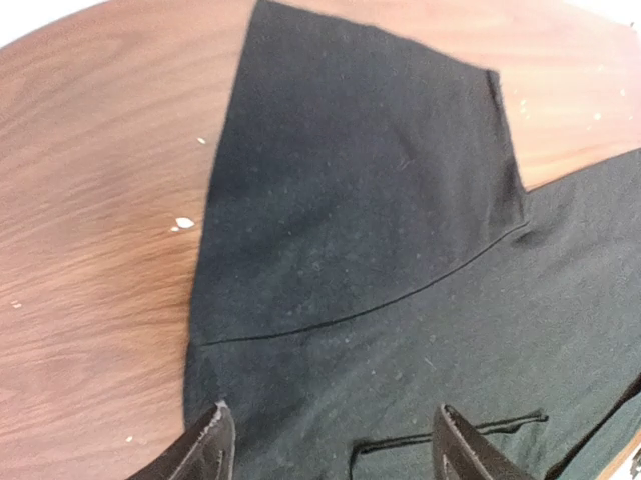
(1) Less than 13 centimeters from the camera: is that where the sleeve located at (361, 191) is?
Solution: no
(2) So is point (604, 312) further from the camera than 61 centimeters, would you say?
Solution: no
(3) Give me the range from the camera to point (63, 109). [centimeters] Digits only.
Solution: 15.1
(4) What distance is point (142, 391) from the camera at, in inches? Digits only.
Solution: 6.6
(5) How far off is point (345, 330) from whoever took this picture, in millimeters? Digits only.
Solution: 197
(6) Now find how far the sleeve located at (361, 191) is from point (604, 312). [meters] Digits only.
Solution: 0.302
